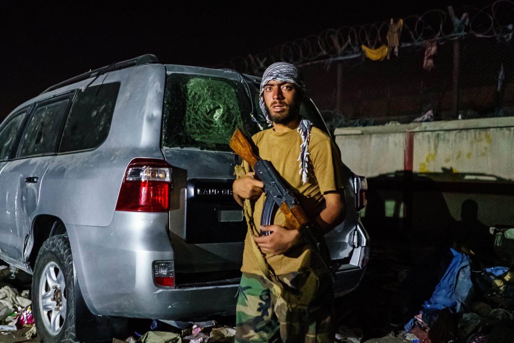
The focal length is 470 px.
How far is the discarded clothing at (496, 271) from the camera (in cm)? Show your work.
Edge pixels: (486, 272), (509, 268)
Actual size: about 22.4 cm
Size in pixels = sqrt((509 - 486)^2 + (272 - 268)^2) = 23 px
Depth = focal length * actual size / size in pixels = 470 * 22.4 / 23 = 457.7 cm
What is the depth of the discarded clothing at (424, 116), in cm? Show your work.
Edge pixels: (412, 121), (433, 119)
Actual size: about 35.5 cm
Size in pixels = sqrt((433 - 412)^2 + (121 - 119)^2) = 21 px
Depth = focal length * actual size / size in pixels = 470 * 35.5 / 21 = 794.5 cm
